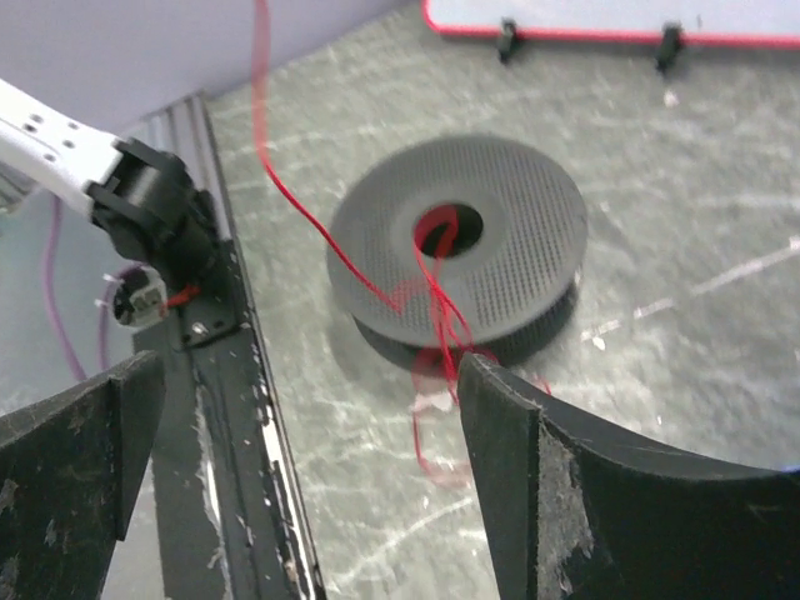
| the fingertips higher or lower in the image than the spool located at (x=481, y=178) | Lower |
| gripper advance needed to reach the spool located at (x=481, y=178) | 10.8 inches |
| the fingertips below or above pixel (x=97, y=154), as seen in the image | Below |
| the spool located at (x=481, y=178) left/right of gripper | Right |
